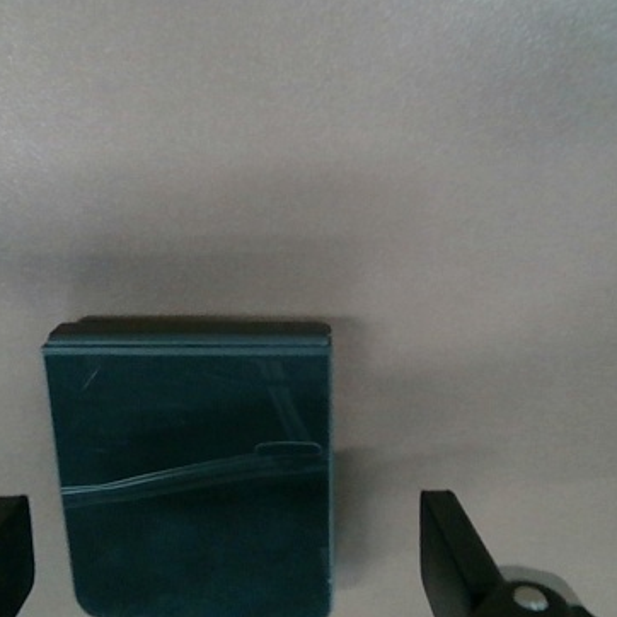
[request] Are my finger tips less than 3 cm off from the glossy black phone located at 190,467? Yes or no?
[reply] yes
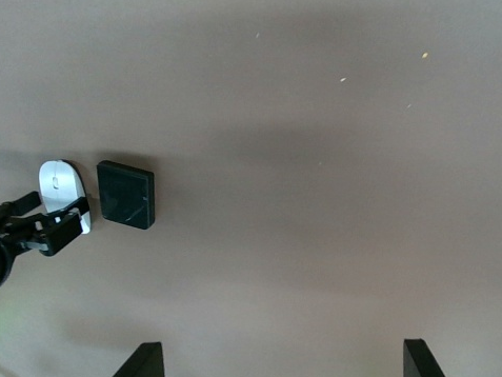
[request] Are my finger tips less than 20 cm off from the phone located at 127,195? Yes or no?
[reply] no
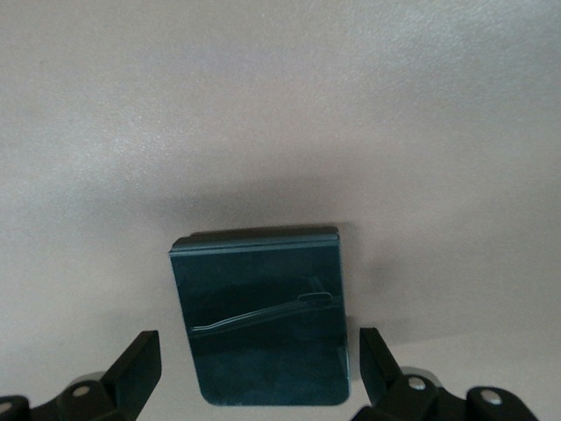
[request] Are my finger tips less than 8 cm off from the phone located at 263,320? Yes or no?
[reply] yes
